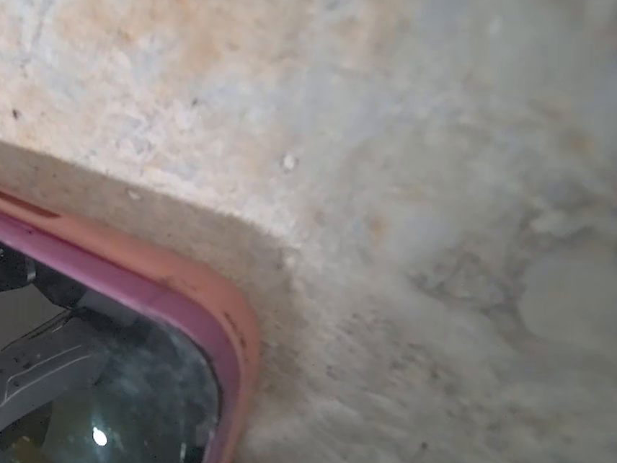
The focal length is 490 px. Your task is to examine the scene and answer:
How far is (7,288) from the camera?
0.082 metres

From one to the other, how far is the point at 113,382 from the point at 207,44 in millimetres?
56

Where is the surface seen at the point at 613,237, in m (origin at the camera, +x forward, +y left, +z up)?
(0.070, -0.033, -0.001)

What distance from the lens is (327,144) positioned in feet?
0.241

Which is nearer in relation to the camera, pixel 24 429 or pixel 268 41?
pixel 268 41

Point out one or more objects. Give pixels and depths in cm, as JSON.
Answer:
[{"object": "pink phone case", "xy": [224, 329], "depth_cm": 7.9}]

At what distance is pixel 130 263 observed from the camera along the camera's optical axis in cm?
7.8

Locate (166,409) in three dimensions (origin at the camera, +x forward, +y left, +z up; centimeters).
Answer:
(8.0, 2.5, -2.9)

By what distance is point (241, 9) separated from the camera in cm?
7.1

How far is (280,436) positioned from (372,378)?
0.069 feet

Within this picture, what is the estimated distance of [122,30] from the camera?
0.075 meters

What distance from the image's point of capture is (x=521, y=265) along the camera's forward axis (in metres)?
0.072

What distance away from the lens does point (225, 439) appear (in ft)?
0.271

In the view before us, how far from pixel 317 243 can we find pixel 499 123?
26mm

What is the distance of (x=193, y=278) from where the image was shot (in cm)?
8.0

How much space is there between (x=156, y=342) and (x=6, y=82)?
0.055m
